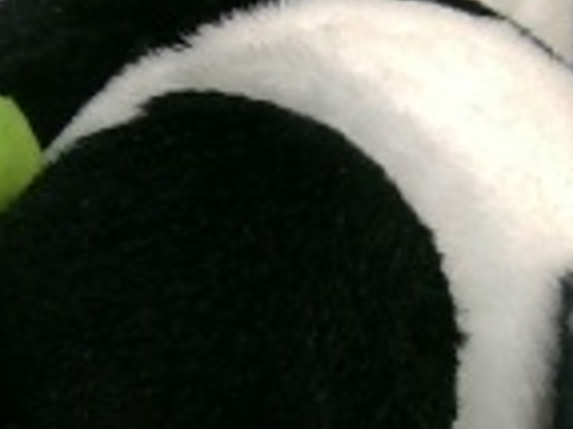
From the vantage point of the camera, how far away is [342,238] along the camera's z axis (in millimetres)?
117

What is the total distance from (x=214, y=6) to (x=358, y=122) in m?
0.032

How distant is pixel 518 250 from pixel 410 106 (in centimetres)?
3.3

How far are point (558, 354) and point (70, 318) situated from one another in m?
0.056

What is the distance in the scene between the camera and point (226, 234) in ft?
0.386

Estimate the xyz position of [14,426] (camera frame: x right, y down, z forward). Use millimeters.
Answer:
(-29, 23, 89)

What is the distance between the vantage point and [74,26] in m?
0.136

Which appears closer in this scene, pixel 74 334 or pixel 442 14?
pixel 74 334

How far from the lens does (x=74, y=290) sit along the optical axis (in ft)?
0.369

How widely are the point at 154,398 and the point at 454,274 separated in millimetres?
40

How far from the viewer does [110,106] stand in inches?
5.00

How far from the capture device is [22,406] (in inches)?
3.53

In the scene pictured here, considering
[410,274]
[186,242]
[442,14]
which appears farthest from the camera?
[442,14]

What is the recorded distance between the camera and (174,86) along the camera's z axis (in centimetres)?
12.8

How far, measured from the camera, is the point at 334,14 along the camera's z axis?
0.134 meters

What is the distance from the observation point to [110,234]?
0.118m

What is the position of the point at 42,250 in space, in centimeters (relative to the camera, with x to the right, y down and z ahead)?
(-3.3, 0.5, 11.4)

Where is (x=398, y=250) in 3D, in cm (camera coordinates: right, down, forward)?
(1.2, 0.4, 9.8)

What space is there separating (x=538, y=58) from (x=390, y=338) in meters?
0.059

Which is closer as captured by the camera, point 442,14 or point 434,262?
point 434,262

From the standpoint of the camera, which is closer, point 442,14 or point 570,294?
point 570,294

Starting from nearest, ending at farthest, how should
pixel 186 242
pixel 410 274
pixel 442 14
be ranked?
pixel 410 274 < pixel 186 242 < pixel 442 14

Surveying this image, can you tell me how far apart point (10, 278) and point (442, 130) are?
0.059 metres
